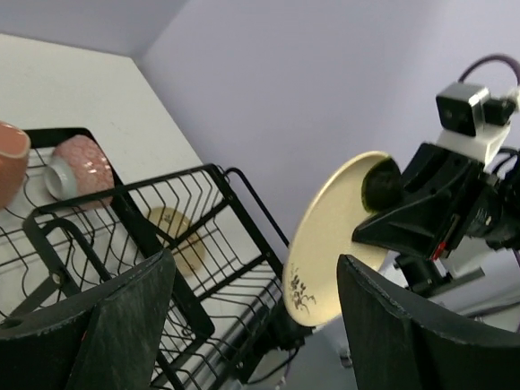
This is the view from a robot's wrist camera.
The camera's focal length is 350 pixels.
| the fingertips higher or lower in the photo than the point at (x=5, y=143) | Lower. |
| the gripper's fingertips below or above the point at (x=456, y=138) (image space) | Below. |
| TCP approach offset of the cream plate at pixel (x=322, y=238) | 87mm. |
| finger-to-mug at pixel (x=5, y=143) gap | 400mm. |
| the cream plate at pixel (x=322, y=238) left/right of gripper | Right. |
